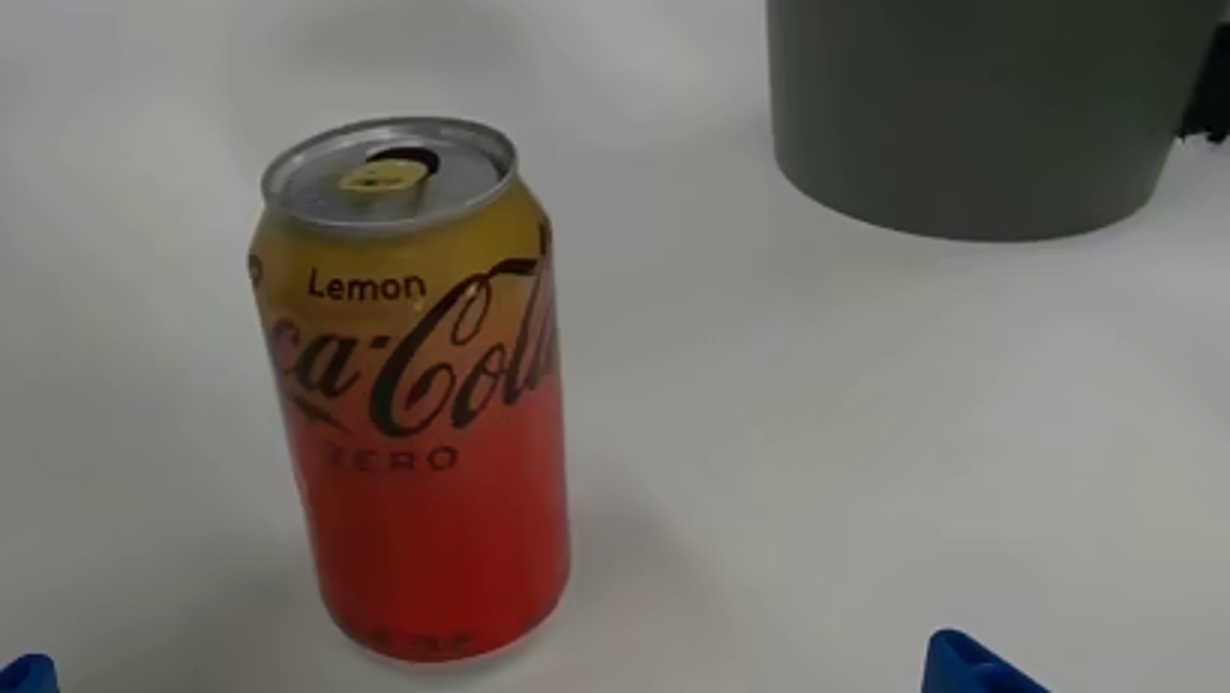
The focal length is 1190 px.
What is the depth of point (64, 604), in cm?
31.6
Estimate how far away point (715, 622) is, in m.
0.30
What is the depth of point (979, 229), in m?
0.45
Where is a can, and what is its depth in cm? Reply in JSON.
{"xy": [406, 316], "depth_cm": 23.3}
